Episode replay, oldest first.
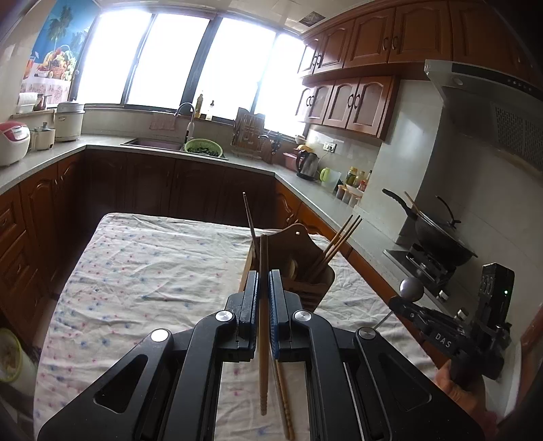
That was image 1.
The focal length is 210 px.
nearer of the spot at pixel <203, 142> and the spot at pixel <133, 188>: The spot at pixel <133, 188>.
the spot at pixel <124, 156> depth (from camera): 1.13 m.
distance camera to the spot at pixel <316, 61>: 1.34 m.
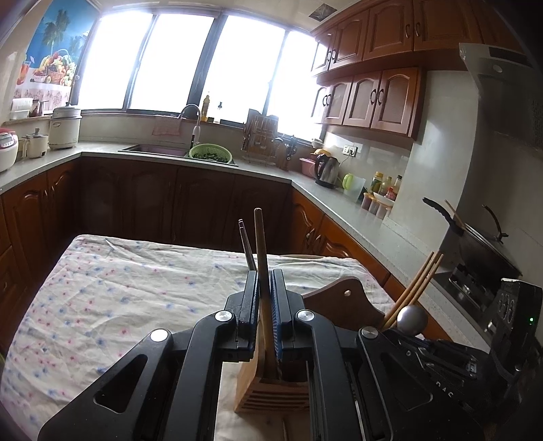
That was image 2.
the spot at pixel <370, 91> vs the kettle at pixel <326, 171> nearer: The spot at pixel <370, 91>.
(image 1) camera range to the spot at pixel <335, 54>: 1.12 m.
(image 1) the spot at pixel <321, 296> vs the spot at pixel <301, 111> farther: The spot at pixel <301, 111>.
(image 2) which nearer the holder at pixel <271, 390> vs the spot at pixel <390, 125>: The holder at pixel <271, 390>.
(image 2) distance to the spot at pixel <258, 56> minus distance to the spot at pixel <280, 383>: 1.41 m.
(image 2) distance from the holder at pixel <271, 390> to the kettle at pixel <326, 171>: 1.45 m.
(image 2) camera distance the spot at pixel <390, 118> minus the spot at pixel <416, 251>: 0.18 m.
